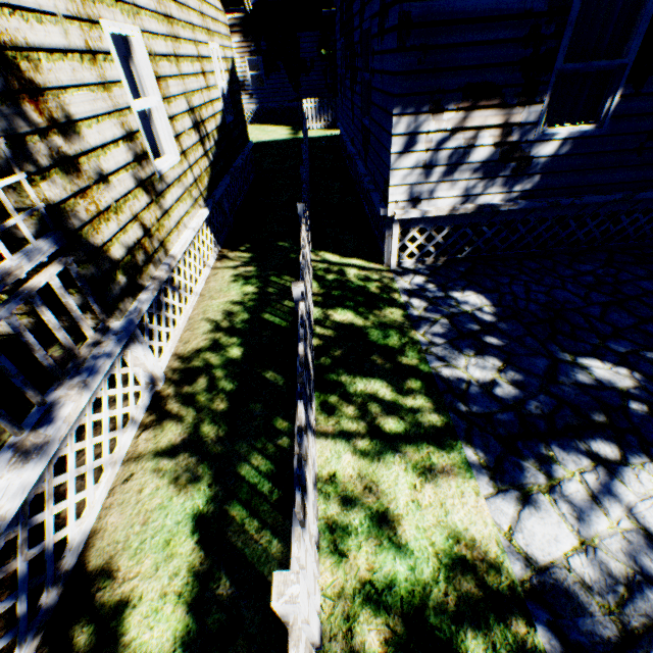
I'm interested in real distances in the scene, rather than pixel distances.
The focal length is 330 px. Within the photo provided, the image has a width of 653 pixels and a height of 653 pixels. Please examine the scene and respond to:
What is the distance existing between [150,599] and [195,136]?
6747 millimetres

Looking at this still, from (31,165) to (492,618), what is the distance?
15.5 feet

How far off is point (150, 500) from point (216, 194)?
572 cm

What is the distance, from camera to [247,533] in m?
2.78

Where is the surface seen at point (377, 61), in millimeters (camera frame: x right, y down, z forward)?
(815, -4270, 5266)

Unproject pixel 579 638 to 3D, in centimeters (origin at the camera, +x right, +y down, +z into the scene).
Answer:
(167, 206, 215)

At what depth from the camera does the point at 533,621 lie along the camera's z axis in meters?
2.23

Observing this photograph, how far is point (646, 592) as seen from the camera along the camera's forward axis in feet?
7.57

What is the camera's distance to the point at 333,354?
439 centimetres

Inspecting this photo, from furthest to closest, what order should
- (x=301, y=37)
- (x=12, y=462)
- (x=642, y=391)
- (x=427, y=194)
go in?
(x=301, y=37)
(x=427, y=194)
(x=642, y=391)
(x=12, y=462)

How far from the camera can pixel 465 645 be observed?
217 cm

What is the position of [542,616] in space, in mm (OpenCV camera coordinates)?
(1485, 1997, 2246)

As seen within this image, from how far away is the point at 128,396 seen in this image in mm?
4059

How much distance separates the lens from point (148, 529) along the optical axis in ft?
9.37

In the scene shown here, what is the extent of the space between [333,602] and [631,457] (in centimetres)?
298

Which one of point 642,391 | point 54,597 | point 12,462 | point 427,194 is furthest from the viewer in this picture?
point 427,194

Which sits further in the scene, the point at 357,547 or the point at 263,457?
the point at 263,457

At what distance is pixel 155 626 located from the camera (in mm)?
2346

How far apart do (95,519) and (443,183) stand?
601 cm

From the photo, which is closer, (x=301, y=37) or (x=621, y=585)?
(x=621, y=585)

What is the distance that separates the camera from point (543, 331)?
4.47 metres

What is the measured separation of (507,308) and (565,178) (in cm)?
235

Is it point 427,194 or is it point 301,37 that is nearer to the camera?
point 427,194
